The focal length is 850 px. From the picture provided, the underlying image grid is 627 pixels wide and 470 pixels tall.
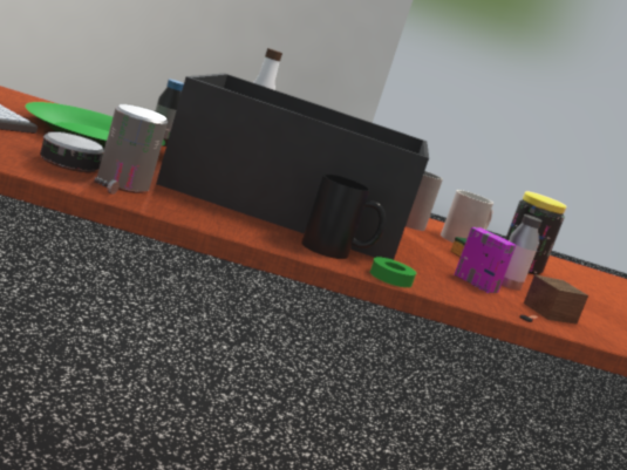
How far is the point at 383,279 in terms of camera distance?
1.17m

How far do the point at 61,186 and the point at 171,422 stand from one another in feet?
3.57

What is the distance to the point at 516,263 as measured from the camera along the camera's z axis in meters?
1.35

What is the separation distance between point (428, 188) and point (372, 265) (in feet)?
1.37

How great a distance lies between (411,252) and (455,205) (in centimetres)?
22.8

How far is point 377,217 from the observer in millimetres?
1269

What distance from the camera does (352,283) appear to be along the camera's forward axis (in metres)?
1.15

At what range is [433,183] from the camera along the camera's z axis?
1566 millimetres

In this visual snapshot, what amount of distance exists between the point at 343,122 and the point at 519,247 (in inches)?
15.18

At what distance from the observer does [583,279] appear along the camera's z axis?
1632 mm

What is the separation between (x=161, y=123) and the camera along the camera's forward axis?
119.1 centimetres

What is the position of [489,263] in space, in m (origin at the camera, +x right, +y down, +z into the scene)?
(0.271, 0.043, 1.289)

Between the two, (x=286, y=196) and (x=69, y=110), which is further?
(x=69, y=110)

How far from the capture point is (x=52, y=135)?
1.24 metres

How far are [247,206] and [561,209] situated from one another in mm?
585

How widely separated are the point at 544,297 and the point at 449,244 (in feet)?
1.05

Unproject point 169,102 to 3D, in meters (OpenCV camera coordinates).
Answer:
(-0.266, -0.245, 1.577)

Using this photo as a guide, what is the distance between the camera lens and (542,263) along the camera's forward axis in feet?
4.99

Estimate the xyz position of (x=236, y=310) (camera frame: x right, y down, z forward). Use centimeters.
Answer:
(-26.8, 26.1, 296.0)
